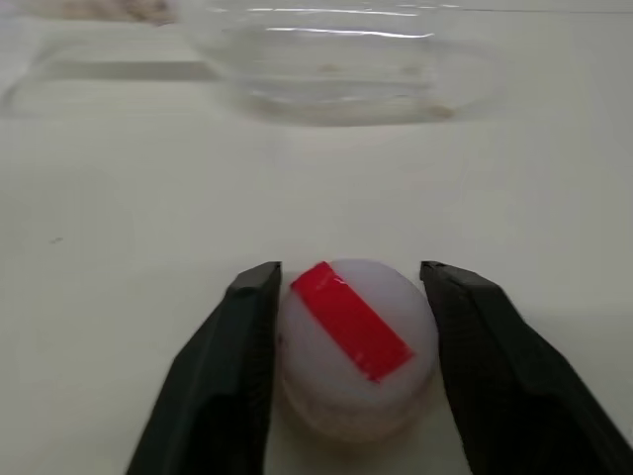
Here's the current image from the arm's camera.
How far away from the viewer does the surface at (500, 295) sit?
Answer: 7.5 cm.
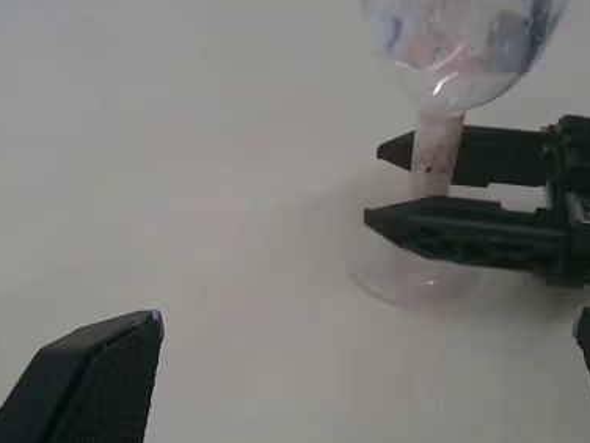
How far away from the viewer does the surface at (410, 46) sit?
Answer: 20.9 cm.
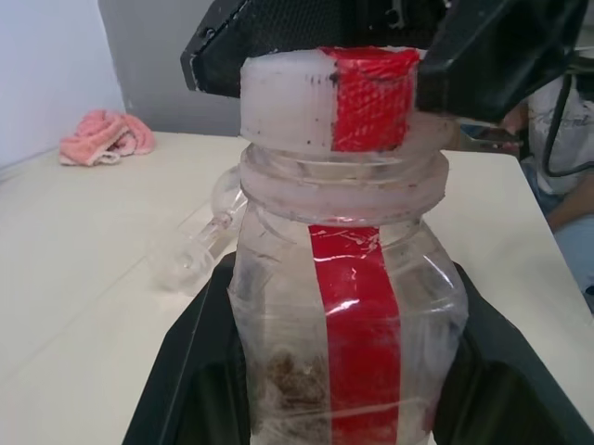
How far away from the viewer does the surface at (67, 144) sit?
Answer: 58.8 cm.
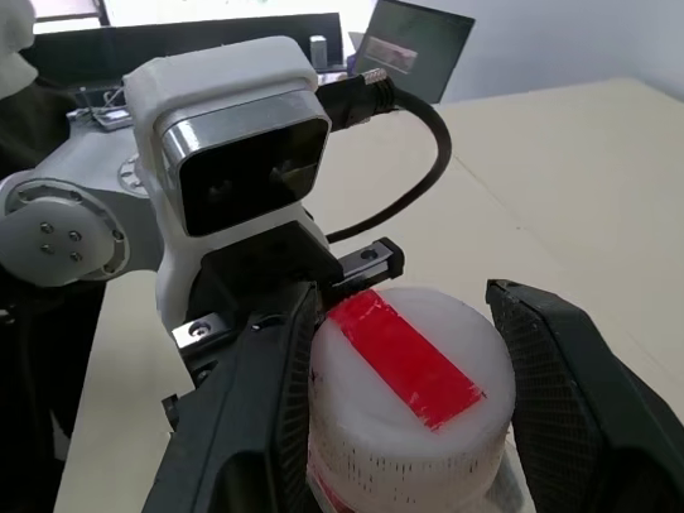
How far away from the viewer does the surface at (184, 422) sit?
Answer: 6.4 cm.
